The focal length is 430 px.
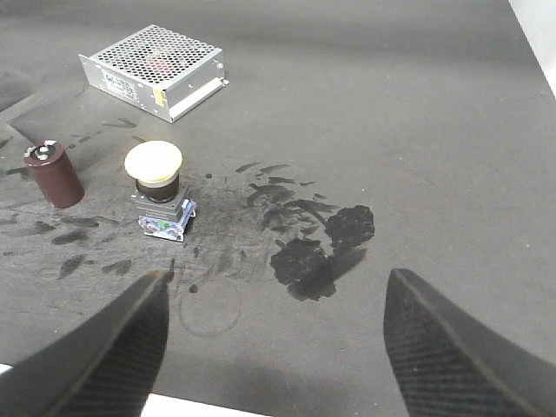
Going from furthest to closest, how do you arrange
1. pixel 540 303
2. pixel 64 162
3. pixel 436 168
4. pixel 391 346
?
1. pixel 436 168
2. pixel 64 162
3. pixel 540 303
4. pixel 391 346

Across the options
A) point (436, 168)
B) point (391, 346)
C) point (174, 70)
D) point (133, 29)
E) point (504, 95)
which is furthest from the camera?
point (133, 29)

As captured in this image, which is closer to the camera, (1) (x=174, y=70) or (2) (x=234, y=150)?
(2) (x=234, y=150)

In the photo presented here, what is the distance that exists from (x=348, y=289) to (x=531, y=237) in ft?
0.525

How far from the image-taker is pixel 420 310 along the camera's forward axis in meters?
0.095

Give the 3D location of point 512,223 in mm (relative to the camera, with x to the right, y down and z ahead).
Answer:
(195, 25, 360)

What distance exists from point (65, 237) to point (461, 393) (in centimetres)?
33.6

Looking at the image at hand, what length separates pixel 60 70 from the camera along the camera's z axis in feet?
1.706

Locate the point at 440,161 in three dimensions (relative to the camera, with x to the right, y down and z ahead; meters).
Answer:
(0.157, -0.031, 0.414)

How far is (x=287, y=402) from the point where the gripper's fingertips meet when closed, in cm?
17.1

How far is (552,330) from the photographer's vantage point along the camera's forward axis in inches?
11.59

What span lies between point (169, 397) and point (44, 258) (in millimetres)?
152

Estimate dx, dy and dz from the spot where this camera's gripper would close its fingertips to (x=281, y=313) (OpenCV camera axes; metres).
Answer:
(0.003, 0.054, 0.181)

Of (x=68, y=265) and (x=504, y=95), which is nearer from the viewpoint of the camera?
(x=68, y=265)

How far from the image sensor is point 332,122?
1.494 feet

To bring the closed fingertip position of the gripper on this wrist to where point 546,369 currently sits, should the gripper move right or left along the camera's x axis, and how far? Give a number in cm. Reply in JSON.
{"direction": "right", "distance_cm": 4.5}

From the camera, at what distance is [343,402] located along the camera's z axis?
0.860 ft

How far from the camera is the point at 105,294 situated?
0.311m

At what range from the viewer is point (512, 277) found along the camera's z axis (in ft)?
1.062

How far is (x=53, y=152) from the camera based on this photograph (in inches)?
13.41

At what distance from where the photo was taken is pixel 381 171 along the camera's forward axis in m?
0.402

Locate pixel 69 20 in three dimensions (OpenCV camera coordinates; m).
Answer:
(-0.293, -0.246, 0.614)

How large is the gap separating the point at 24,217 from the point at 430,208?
1.120 feet

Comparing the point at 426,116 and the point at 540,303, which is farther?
the point at 426,116

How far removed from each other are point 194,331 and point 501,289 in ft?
0.730

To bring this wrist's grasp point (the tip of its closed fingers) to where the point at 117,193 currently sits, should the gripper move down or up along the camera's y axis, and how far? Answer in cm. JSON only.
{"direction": "up", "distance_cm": 3.1}

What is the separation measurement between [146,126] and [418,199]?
0.278 metres
